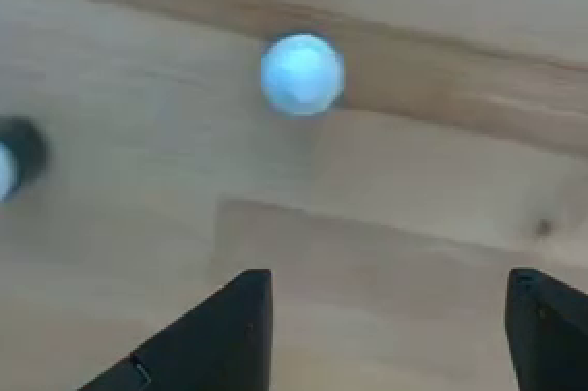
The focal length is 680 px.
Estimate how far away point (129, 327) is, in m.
0.20
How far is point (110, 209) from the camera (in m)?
0.19
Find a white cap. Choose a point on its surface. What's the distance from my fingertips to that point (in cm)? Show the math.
Where the fingertips would meet: pixel (406, 305), depth ≈ 10.9 cm
White cap: pixel (299, 63), depth ≈ 14.3 cm
Ahead = object depth - fingertip depth = 14.3 - 10.9 = 3.4 cm
Right of the fingertips ≈ -1.9 cm
Down from the fingertips ≈ -4.5 cm
Straight-line distance = √(ahead² + right² + down²) = √(3.4² + (-1.9)² + (-4.5)²) = 6.0 cm
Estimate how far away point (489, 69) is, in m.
0.18
